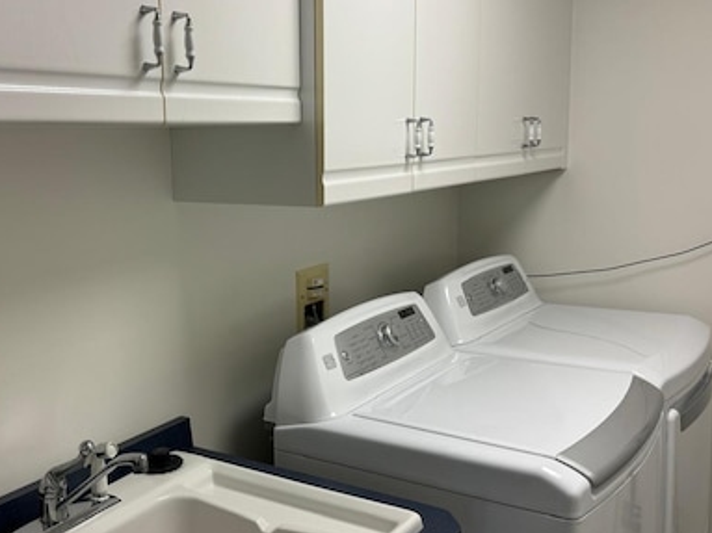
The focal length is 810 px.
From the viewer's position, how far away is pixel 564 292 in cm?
283

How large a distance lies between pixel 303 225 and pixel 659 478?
1000mm

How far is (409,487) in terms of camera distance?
1587mm

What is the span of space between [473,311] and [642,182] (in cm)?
76

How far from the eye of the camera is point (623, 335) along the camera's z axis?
232 cm

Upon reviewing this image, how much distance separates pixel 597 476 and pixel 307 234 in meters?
0.94

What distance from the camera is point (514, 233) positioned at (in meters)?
2.87

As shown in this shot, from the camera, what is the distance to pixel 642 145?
8.63 feet

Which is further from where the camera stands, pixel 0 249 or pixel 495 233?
pixel 495 233

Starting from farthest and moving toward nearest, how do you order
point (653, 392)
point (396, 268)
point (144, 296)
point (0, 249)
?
point (396, 268) → point (653, 392) → point (144, 296) → point (0, 249)

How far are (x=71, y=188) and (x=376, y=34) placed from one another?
65cm

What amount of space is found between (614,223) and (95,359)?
1.81 meters

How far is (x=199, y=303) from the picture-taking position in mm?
1756

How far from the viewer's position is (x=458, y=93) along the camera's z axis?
1954mm

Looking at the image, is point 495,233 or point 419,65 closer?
point 419,65

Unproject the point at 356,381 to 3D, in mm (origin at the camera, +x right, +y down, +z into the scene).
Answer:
(-3, 247, 1764)

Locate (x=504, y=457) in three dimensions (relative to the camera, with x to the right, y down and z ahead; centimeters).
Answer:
(26, 34, 150)

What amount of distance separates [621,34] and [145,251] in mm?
1728

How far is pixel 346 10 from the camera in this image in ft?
4.89

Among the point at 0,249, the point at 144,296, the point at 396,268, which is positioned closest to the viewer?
the point at 0,249

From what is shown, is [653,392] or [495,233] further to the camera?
[495,233]

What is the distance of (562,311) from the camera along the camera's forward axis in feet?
8.67

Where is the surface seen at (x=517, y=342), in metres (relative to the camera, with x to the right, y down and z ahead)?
(0.43, 0.21, 2.27)
